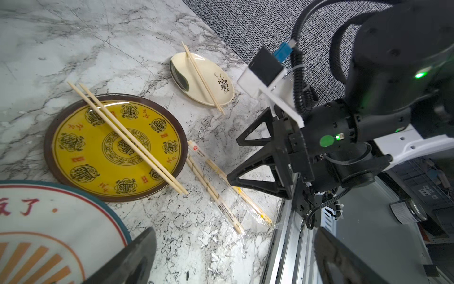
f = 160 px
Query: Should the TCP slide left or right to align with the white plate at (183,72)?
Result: left
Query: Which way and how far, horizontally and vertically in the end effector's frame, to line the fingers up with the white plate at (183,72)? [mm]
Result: left 104, up 64
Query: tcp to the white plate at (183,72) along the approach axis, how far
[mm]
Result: 307
